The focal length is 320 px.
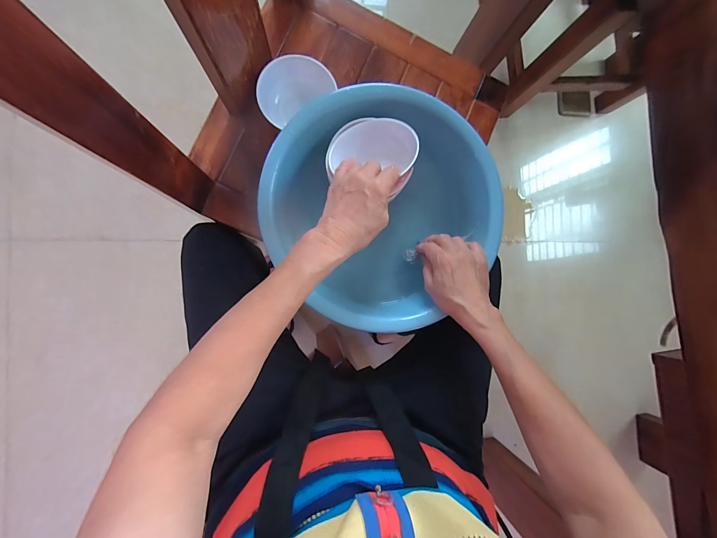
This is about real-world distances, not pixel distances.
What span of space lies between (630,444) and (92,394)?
5.589ft

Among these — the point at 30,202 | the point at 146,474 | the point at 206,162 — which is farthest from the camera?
the point at 30,202

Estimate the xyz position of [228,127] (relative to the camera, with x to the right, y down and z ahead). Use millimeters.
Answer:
(-205, -224, 503)

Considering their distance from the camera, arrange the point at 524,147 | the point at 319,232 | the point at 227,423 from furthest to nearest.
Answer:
the point at 524,147
the point at 319,232
the point at 227,423

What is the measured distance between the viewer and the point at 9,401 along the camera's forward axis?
0.827 m

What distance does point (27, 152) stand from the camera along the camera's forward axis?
83.8cm

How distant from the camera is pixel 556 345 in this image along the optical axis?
3.410ft

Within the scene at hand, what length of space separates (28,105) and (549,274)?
119.1 cm

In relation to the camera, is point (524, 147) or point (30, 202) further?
point (524, 147)

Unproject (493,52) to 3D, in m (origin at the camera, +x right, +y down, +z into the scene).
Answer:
(0.350, -0.563, 0.829)

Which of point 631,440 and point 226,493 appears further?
point 631,440

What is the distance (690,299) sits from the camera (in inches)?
12.29

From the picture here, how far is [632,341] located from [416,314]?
100.3 centimetres

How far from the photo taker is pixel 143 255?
2.832 ft

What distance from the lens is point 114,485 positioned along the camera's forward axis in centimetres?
19.7

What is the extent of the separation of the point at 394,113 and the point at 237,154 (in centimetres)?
25.4

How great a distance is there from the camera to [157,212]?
854 millimetres

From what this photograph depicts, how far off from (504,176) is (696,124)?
0.796m

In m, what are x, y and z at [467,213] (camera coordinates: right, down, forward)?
(0.160, -0.081, 0.469)

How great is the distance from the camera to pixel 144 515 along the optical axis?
0.180 meters

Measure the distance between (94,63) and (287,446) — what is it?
1.136m

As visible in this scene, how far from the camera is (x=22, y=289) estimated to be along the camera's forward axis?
0.823 metres
